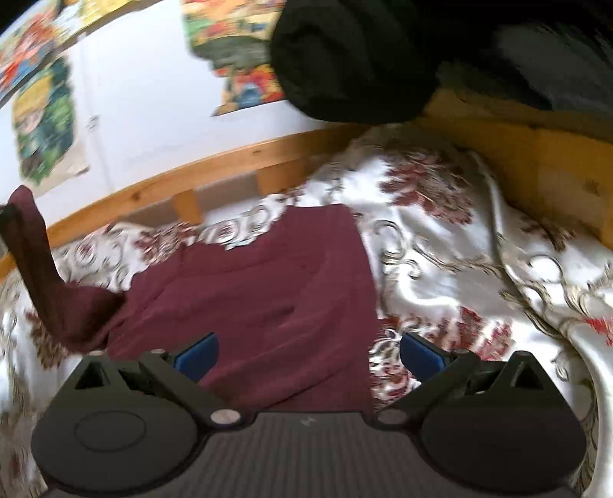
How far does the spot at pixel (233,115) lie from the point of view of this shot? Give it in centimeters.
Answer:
56
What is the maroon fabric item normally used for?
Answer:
Wearing as clothing
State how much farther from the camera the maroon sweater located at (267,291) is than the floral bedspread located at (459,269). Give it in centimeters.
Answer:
7
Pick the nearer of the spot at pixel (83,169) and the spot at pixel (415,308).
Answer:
spot at pixel (415,308)
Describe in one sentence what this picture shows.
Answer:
A black gripper with blue pads reaches toward a maroon garment lying on a shiny, floral-patterned cover, with wooden rails and colorful pictures on a white wall behind it.
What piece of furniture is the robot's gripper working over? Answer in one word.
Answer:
Bed
